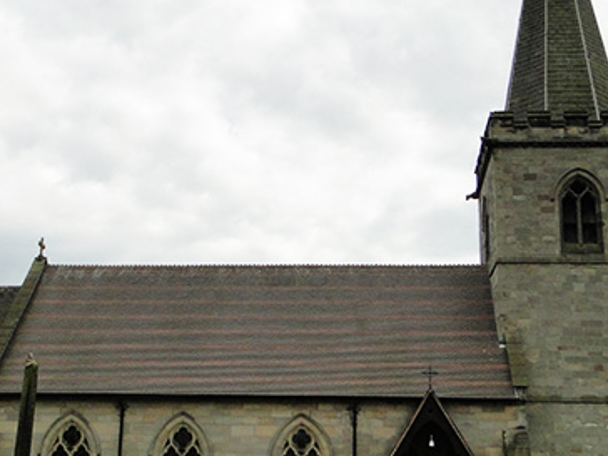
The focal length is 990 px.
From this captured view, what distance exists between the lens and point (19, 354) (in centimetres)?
3281

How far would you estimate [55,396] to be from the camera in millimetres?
31472

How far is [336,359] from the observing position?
105 feet

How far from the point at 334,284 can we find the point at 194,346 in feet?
19.0

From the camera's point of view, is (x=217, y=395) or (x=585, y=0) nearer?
(x=217, y=395)

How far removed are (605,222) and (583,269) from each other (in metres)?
1.81

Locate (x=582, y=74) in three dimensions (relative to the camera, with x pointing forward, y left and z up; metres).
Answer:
(35.01, -9.69, 5.35)

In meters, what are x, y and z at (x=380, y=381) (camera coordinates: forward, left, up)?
(31.16, -2.38, -4.83)

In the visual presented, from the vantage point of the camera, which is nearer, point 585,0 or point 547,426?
point 547,426

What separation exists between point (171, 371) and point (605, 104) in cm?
1743

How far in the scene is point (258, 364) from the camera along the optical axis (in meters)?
32.0

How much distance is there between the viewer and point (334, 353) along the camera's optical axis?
1275 inches

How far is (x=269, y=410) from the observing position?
30895 millimetres

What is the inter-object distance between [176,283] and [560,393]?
13945mm

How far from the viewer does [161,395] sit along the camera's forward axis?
3103cm

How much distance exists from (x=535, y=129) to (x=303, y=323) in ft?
33.5

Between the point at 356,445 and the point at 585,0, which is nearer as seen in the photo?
the point at 356,445

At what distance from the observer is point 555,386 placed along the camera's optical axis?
31.4 m

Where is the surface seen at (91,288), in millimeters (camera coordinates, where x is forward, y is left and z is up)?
(36020, 7815, -2215)

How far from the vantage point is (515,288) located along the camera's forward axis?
32.6 meters

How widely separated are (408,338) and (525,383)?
4.20 meters
